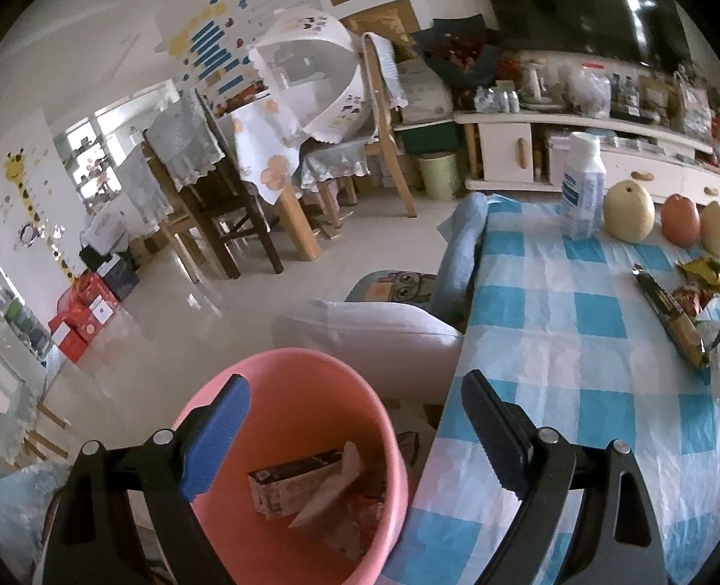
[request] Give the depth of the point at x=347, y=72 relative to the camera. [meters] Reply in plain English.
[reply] The point at x=347, y=72 appears at a camera distance of 0.939 meters.
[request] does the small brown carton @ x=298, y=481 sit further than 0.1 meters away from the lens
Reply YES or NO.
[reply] YES
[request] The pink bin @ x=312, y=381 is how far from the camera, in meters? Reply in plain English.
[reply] The range from the camera to the pink bin @ x=312, y=381 is 0.228 meters.
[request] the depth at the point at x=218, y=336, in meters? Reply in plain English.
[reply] From where the picture was taken, the point at x=218, y=336 is about 1.161 meters away.
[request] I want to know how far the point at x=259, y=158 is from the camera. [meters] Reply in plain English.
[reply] In this image, the depth of the point at x=259, y=158 is roughly 0.992 meters.
